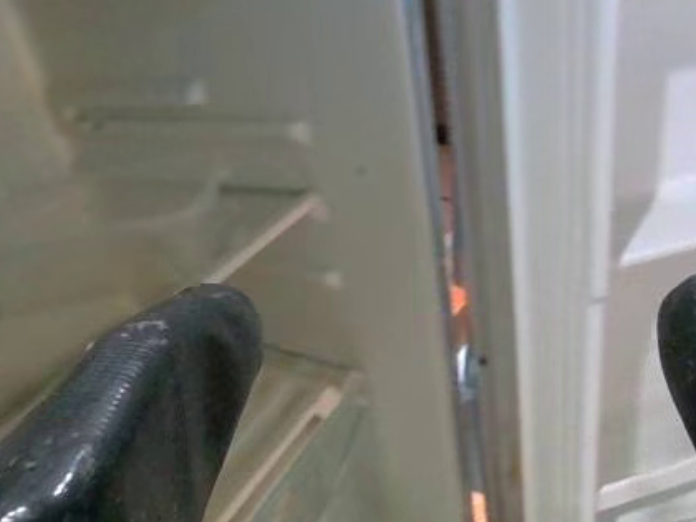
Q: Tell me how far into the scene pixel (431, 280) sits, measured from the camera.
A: 52.7 cm.
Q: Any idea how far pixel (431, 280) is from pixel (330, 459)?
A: Roughly 19.1 cm in a straight line.
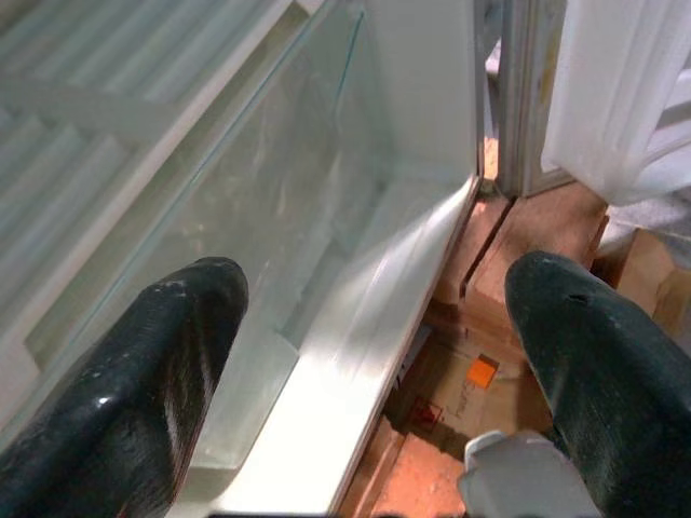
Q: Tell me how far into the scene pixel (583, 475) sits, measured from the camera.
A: 7.5 cm.
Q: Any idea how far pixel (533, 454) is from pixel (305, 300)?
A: Roughly 22.4 cm in a straight line.
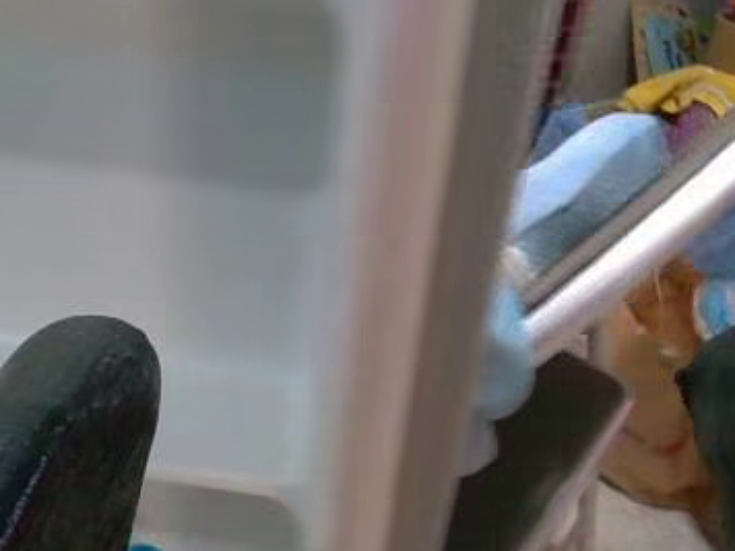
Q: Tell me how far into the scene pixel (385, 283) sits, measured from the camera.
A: 25.3 cm.
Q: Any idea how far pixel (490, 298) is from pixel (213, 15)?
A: Roughly 13.4 cm in a straight line.
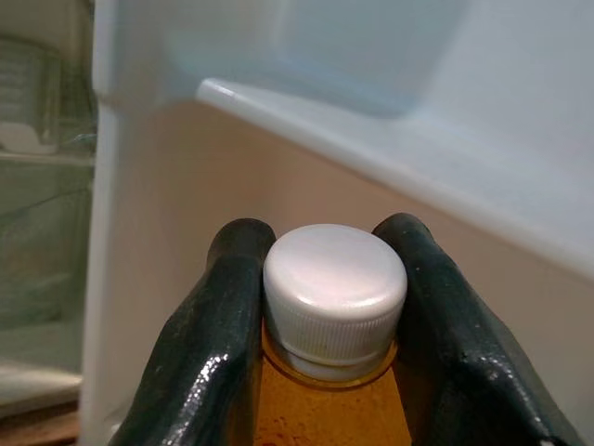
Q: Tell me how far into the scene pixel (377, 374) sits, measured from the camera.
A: 7.1 cm.
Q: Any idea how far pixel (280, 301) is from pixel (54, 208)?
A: Roughly 36.3 cm in a straight line.
